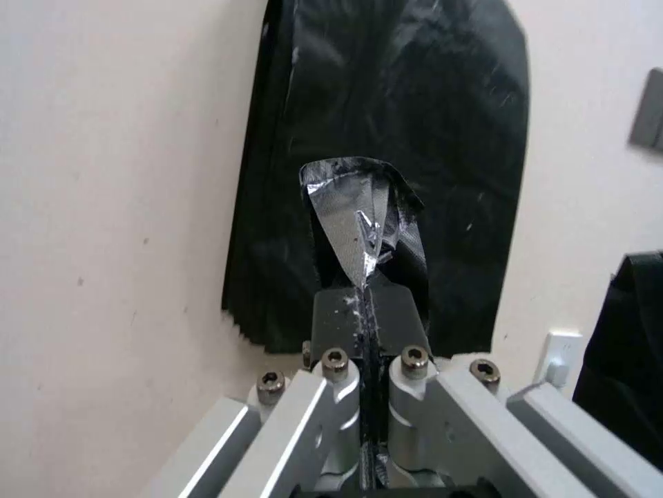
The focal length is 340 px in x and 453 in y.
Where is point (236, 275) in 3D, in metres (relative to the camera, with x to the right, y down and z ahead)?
(-0.103, 0.018, 0.366)

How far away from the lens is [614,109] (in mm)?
521

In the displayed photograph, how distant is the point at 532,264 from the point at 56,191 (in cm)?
64.2

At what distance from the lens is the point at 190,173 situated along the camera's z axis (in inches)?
14.13

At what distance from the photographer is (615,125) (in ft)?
1.739

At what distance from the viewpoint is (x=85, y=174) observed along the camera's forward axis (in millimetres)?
327

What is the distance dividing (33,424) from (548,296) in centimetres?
74.8

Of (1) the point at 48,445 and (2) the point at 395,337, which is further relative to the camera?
(1) the point at 48,445

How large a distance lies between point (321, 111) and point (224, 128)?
0.107 m

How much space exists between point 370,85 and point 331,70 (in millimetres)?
43

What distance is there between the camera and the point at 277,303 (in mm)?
369

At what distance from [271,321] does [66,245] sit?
0.214 metres

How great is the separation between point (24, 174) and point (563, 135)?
0.671 metres

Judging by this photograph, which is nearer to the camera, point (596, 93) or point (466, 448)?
point (466, 448)

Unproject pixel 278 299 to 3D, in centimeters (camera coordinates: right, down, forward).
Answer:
(-5.7, 3.7, 36.8)

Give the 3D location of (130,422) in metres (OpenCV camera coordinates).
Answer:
(-0.245, 0.154, 0.407)

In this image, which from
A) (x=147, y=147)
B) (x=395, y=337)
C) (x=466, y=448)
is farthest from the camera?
(x=147, y=147)

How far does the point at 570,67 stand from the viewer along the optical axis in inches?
18.75

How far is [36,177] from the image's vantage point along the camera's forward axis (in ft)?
1.032

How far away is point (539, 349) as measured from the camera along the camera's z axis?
24.52 inches

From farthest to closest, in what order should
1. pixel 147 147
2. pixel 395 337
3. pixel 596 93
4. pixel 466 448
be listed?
pixel 596 93, pixel 147 147, pixel 395 337, pixel 466 448

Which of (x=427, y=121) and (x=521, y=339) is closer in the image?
(x=427, y=121)

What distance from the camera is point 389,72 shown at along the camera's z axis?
34.5 centimetres
